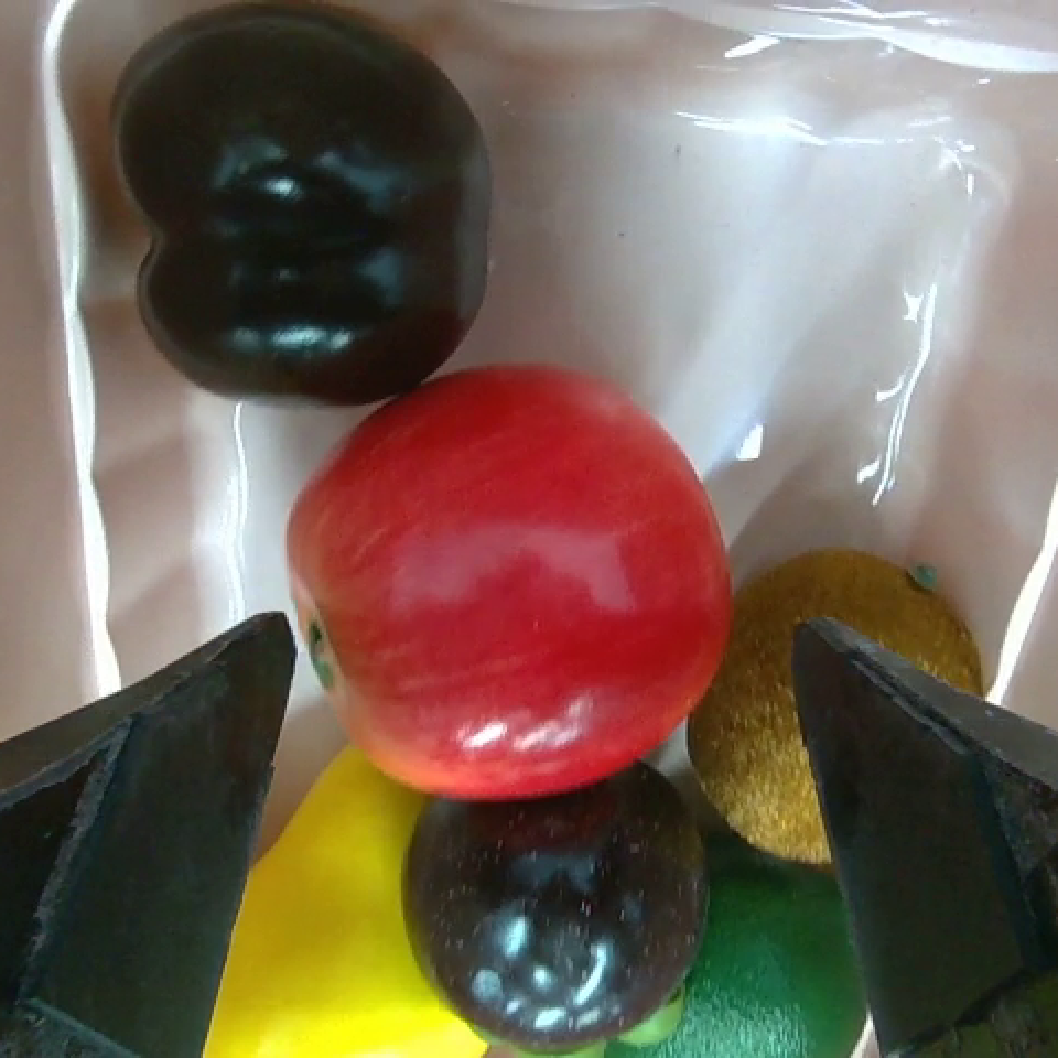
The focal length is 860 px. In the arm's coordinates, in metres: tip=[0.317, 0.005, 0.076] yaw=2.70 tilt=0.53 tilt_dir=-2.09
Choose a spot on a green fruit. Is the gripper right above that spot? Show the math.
Green fruit: pixel (774, 981)
Where the gripper would land: (543, 641)
Offset right in the image ≈ 0.050 m
Offset up in the image ≈ -0.090 m
Image right, in the arm's axes = (cos(yaw), sin(yaw)) = (cos(2.70), sin(2.70)) = (-0.904, 0.427)
Image up, in the arm's axes = (-sin(yaw), cos(yaw)) = (-0.427, -0.904)
Move = offset right · image right + offset up · image up = 0.050 · (-0.904, 0.427) + (-0.090) · (-0.427, -0.904) = (-0.007, 0.103) m
New position = tip + move = (0.317, 0.005) + (-0.007, 0.103) = (0.310, 0.108) m
Distance to move = √((-0.007)² + 0.103²) = 0.103 m
Lined up (within 0.02 m)? 0.103 ≥ 0.02, so no
